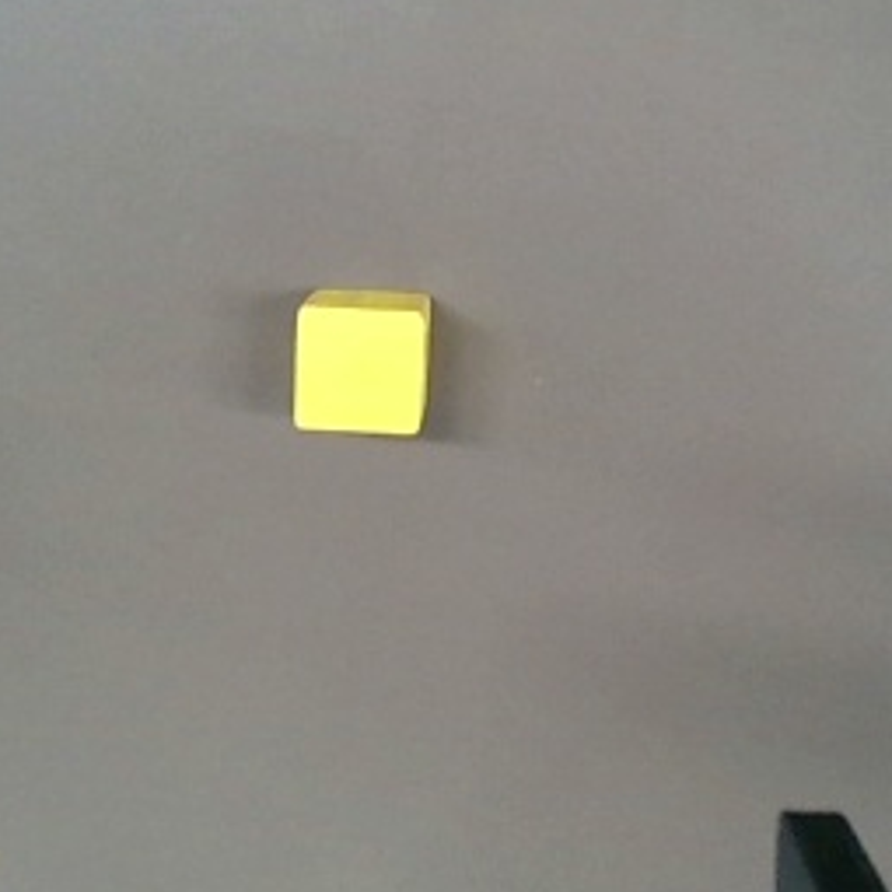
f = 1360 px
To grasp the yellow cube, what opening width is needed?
5.0 centimetres.

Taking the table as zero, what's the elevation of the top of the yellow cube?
5.0 centimetres.

